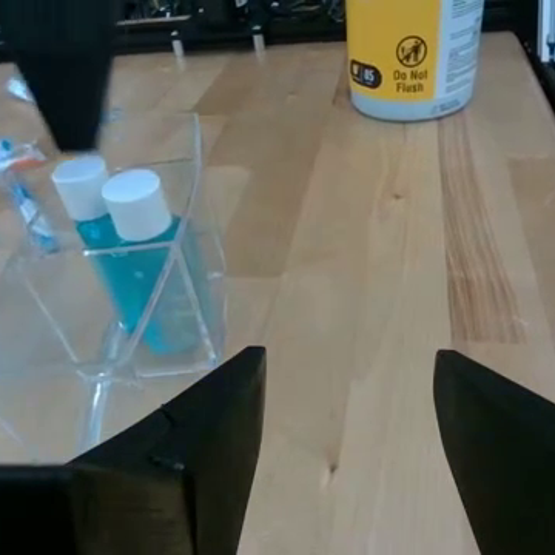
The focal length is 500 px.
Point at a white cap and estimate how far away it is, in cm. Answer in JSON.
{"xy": [134, 199], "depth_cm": 20.1}
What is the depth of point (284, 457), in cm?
20.9
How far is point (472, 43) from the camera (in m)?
0.399
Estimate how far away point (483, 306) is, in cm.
26.1
